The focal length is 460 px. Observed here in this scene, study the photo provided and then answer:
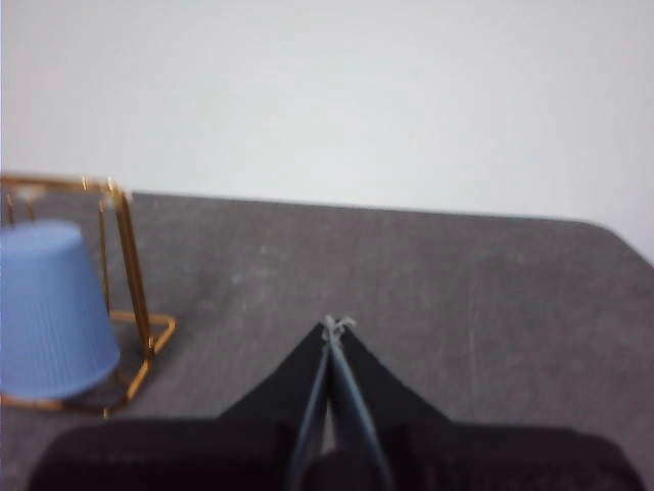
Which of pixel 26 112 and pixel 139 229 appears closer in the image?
pixel 139 229

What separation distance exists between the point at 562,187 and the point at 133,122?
0.711 meters

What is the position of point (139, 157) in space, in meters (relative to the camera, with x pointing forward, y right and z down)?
(0.783, -0.331, -0.147)

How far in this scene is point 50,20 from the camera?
69.2 cm

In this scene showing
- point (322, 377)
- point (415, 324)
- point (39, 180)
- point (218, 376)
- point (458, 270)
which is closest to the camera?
point (322, 377)

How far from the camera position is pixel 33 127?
2.518 feet

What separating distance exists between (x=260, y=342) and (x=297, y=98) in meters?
0.431

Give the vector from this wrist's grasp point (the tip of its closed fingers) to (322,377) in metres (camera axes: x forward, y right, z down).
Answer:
(-0.027, -0.003, 0.005)

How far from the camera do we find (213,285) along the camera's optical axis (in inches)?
21.10

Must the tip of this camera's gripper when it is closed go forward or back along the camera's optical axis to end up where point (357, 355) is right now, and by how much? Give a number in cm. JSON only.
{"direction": "back", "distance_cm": 2.7}

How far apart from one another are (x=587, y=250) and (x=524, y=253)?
0.332 ft

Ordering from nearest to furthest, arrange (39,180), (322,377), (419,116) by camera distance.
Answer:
1. (322,377)
2. (39,180)
3. (419,116)

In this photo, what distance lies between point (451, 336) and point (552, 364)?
0.315 ft

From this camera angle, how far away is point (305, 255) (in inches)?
24.29

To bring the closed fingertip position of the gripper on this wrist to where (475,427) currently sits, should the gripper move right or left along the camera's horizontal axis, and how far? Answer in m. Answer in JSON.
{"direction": "right", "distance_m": 0.018}

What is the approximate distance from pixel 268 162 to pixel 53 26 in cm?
37.5

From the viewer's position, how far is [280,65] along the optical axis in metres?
0.711

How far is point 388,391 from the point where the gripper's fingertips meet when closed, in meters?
0.045

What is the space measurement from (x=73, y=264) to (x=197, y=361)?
15.5 centimetres

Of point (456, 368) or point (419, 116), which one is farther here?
point (419, 116)

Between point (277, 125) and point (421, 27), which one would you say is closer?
point (421, 27)

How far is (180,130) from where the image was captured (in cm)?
76.1

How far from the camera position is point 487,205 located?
2.567ft

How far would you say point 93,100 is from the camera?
29.32 inches

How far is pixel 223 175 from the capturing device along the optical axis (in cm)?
79.0

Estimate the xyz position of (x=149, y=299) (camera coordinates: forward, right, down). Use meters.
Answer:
(0.505, -0.203, 0.060)

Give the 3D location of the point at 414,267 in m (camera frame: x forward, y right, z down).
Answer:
(0.603, 0.104, 0.031)
